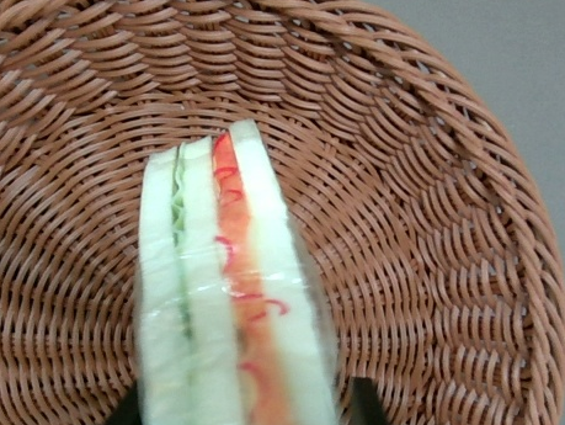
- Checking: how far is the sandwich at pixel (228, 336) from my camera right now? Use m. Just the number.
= 0.128
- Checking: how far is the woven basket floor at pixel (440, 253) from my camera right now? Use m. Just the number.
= 0.212
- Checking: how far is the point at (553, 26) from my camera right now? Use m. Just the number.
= 0.242
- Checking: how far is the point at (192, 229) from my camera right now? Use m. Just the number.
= 0.154
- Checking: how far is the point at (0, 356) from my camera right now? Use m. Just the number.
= 0.208
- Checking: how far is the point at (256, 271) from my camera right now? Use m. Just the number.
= 0.139
